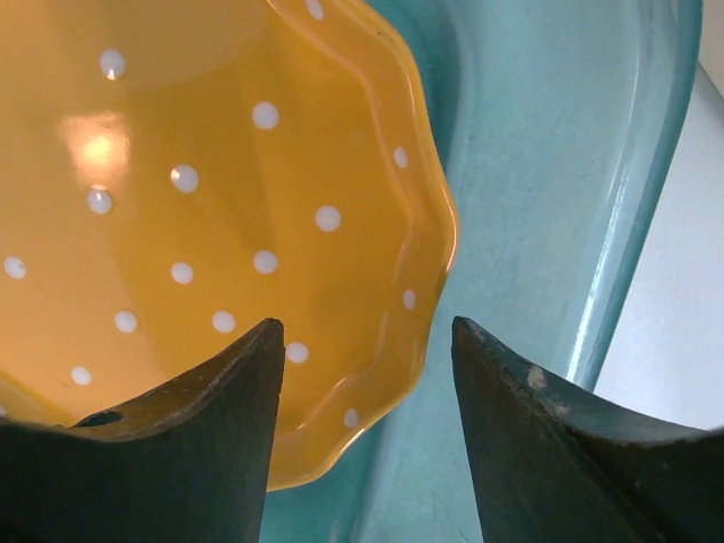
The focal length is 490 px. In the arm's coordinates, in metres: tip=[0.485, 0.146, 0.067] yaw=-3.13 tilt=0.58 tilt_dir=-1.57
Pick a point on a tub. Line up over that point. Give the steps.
Tub: at (553, 170)
Spot straight below the gripper: (367, 313)
Offset right in the picture: about 0.072 m
Offset up in the picture: about 0.043 m
Picture right, in the arm's axes = (cos(yaw), sin(yaw)) = (cos(-3.13), sin(-3.13)) = (-1.000, -0.012)
Picture up, in the arm's axes = (-sin(yaw), cos(yaw)) = (0.012, -1.000)
Move = offset right * picture right + offset up * picture up = 0.072 * (-1.000, -0.012) + 0.043 * (0.012, -1.000) = (-0.071, -0.044) m
Target = tip + move = (0.485, 0.146) + (-0.071, -0.044) = (0.414, 0.102) m
Length of the move = sqrt((-0.071)^2 + (-0.044)^2) = 0.084 m
Already lined up (within 0.02 m)? 0.084 >= 0.02, so no
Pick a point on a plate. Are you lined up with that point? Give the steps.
Plate: at (167, 170)
Spot straight below the gripper: (367, 313)
Offset right in the picture: about -0.062 m
Offset up in the picture: about 0.047 m
Picture right, in the arm's axes = (cos(yaw), sin(yaw)) = (cos(-3.13), sin(-3.13)) = (-1.000, -0.012)
Picture up, in the arm's axes = (-sin(yaw), cos(yaw)) = (0.012, -1.000)
Move = offset right * picture right + offset up * picture up = -0.062 * (-1.000, -0.012) + 0.047 * (0.012, -1.000) = (0.063, -0.046) m
Target = tip + move = (0.485, 0.146) + (0.063, -0.046) = (0.548, 0.100) m
Length of the move = sqrt(0.063^2 + (-0.046)^2) = 0.078 m
Lined up (within 0.02 m)? 0.078 >= 0.02, so no
